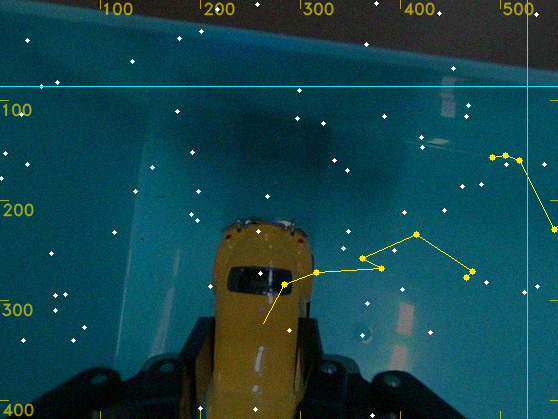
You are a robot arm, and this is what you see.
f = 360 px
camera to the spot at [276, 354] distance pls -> 14.8 centimeters
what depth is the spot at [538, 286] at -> 18.7 centimeters
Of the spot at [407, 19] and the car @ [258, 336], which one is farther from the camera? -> the spot at [407, 19]
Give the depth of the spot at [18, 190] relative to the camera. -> 14.9 centimeters
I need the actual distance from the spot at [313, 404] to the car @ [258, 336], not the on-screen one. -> 5.7 centimeters
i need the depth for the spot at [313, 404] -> 9.4 centimeters
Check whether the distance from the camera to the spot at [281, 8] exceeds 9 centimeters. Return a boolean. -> true
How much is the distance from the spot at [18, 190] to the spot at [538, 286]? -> 25.1 centimeters
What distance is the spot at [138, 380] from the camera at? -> 11.9 centimeters
